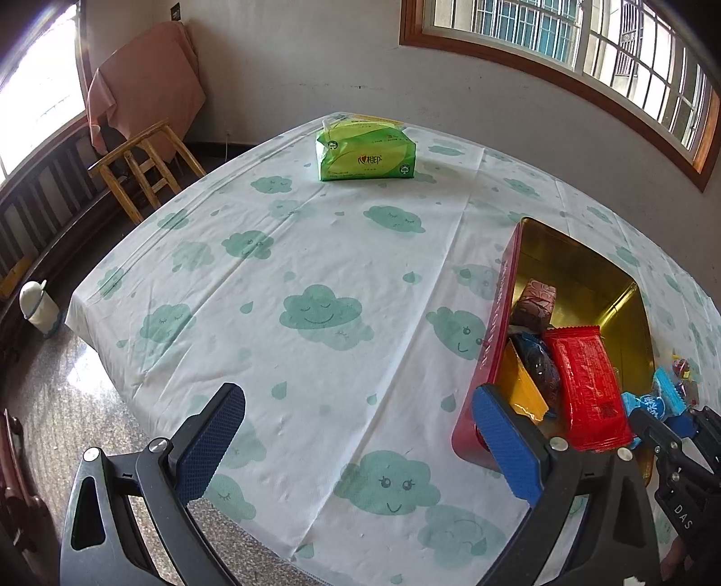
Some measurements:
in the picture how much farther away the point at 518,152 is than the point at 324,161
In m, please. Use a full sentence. Subtracting the depth of the point at 324,161 from that of the point at 518,152 gives 0.58 m.
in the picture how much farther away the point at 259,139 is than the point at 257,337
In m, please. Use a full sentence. Subtracting the depth of the point at 257,337 from that of the point at 259,139 gives 1.30 m.
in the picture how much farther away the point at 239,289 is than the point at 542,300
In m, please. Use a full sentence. Subtracting the depth of the point at 542,300 from that of the point at 239,289 gives 0.05 m.
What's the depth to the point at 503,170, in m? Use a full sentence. Along the camera's viewing axis, the point at 503,170 is 0.42 m out.
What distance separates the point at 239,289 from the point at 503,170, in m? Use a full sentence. distance from the point at 239,289 to the point at 503,170 is roughly 0.48 m
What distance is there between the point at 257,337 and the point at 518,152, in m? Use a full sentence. Measured in 3D, the distance from the point at 257,337 to the point at 518,152 is 1.23 m.
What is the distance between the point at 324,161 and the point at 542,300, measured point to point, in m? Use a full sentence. The vector from the point at 324,161 to the point at 542,300 has a length of 0.30 m.
